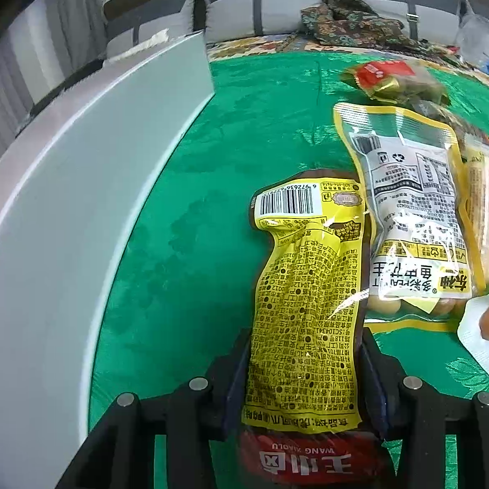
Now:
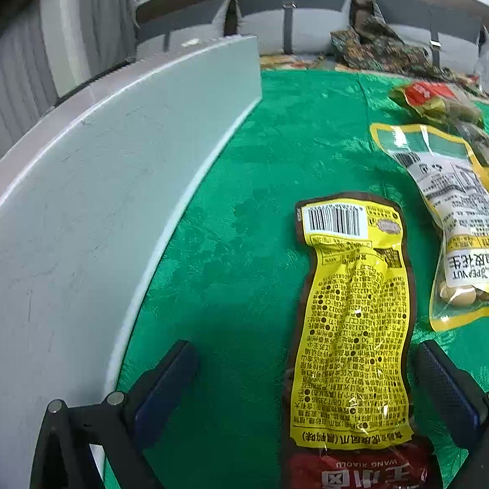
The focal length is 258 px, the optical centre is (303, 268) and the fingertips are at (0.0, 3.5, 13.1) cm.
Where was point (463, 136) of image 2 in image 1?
[424, 116]
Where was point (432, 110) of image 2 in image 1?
[383, 91]
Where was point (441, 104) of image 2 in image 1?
[394, 84]
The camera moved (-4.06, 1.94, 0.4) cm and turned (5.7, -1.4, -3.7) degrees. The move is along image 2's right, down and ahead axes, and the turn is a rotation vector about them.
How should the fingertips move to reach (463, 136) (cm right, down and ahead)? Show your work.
In image 1: (424, 116)
Lens distortion: too large to triangulate
Depth ≈ 20.4 cm
Right of the camera ≈ 16.8 cm
Down from the camera ≈ -13.9 cm
Offset = (right, down, depth) - fingertips = (16.8, -13.9, 20.4) - (0.0, 3.5, 13.1) = (16.8, -17.4, 7.3) cm
Between the fingers? no
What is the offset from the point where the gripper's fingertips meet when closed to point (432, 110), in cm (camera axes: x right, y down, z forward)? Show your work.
In image 1: (383, 91)
Lens distortion: too large to triangulate
Depth ≈ 20.5 cm
Right of the camera ≈ 13.5 cm
Down from the camera ≈ -16.5 cm
Offset = (right, down, depth) - fingertips = (13.5, -16.5, 20.5) - (0.0, 3.5, 13.1) = (13.5, -20.0, 7.4) cm
Between the fingers? no
